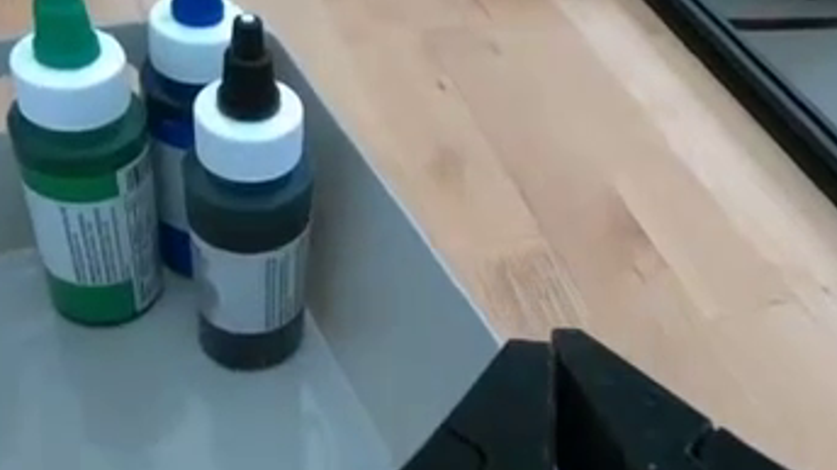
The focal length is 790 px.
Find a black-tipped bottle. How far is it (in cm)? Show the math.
Position in the image: (244, 169)
Edge pixels: (185, 196), (309, 188)
Span in the image = √((309 − 185)² + (196 − 188)²) = 124 px
Real span ≈ 3.2 cm
Distance = focal length × real span / span in the image = 790 × 3.2 / 124 = 20.4 cm
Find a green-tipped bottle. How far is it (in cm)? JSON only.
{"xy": [76, 110], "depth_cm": 19.9}
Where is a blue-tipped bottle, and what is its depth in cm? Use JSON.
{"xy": [191, 13], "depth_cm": 21.2}
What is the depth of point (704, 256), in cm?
34.3
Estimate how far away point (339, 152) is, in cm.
24.0
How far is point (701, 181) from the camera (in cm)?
38.2
